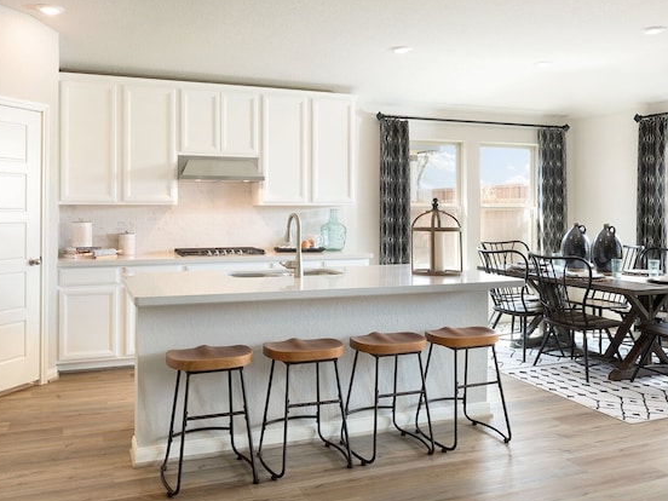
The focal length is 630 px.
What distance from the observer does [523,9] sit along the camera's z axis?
3.83 meters

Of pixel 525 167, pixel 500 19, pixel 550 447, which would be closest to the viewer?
pixel 550 447

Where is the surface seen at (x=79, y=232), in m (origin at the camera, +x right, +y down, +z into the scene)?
(-2.19, -0.15, 5.50)

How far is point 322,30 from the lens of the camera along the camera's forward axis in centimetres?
432

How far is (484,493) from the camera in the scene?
2853mm

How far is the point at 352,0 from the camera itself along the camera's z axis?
12.2 feet

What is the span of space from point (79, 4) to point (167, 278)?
5.85ft

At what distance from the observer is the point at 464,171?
7.20 m

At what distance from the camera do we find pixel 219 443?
336 centimetres

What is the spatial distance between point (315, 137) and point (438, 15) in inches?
88.3

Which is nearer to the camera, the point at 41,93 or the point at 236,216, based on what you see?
the point at 41,93

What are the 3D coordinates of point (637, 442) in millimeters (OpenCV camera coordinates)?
(1673, 1058, 3484)

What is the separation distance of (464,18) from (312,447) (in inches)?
110

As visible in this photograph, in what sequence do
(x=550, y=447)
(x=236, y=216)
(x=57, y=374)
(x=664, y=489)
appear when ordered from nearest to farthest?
(x=664, y=489) < (x=550, y=447) < (x=57, y=374) < (x=236, y=216)

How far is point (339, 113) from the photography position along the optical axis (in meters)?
6.10

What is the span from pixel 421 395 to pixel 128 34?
3.14m

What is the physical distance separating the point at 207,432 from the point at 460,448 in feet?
4.40

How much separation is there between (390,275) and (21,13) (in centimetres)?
302

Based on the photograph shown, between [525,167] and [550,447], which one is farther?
[525,167]

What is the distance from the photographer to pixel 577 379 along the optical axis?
191 inches

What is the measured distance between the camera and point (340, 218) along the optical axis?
6620 mm

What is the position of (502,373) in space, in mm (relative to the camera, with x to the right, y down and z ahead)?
(1335, 970, 5006)

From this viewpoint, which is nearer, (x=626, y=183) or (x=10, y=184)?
(x=10, y=184)
